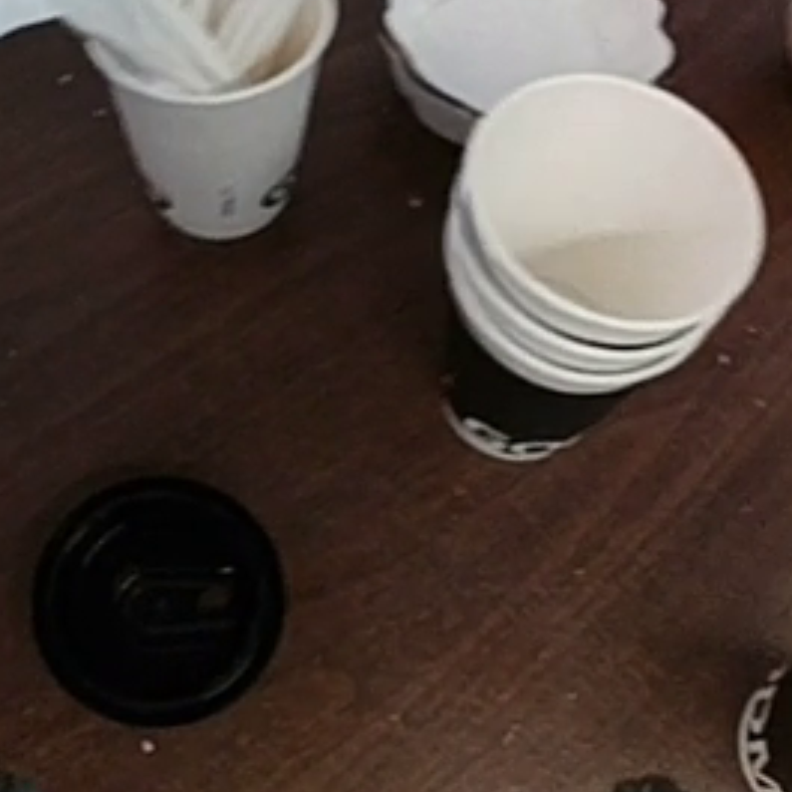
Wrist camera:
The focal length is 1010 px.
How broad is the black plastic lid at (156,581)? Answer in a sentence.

To fit around the black plastic lid at (156,581), the fingers should spread 0.09 m.

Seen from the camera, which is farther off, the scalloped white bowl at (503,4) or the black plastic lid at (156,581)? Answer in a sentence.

Comparing the scalloped white bowl at (503,4) with the black plastic lid at (156,581), the object at greater depth is the scalloped white bowl.

